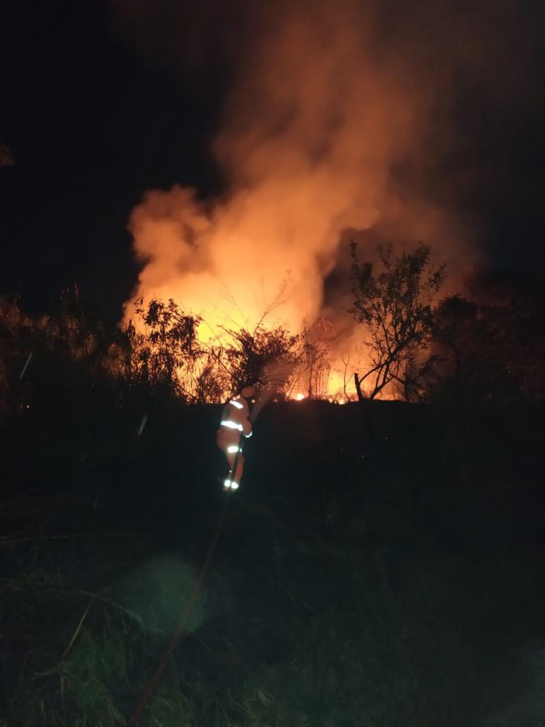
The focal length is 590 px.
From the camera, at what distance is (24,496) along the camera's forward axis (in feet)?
20.3

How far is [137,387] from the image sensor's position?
10148 millimetres

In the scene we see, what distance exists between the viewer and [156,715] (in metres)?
3.98

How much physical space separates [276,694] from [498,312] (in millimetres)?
15734

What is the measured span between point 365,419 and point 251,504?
10.4 feet

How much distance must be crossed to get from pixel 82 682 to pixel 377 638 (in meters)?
2.92

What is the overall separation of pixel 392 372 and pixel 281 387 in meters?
2.34

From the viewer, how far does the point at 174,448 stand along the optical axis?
882 centimetres

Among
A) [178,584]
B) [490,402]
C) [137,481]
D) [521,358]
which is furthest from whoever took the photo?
[521,358]

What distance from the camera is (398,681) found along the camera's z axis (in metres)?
5.19

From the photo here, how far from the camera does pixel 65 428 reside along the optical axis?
8664mm

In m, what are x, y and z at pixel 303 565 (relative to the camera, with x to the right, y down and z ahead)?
(0.34, 2.20, 6.47)

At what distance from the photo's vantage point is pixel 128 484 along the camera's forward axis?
760 cm

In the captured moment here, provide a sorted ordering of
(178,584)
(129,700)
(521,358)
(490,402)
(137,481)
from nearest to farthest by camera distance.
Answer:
(129,700)
(178,584)
(137,481)
(490,402)
(521,358)

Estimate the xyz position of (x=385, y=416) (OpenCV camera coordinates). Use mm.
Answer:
(2186, 1024, 11523)

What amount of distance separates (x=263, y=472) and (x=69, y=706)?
532cm

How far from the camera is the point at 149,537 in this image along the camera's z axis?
19.8 feet

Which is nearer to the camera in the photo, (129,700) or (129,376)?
(129,700)

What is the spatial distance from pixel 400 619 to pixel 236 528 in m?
2.01

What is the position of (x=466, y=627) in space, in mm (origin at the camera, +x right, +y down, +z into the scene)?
(2026, 2743, 6191)

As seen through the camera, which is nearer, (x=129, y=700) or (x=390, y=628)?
(x=129, y=700)

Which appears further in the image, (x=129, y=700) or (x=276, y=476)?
(x=276, y=476)

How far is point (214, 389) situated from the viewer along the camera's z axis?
11234 mm
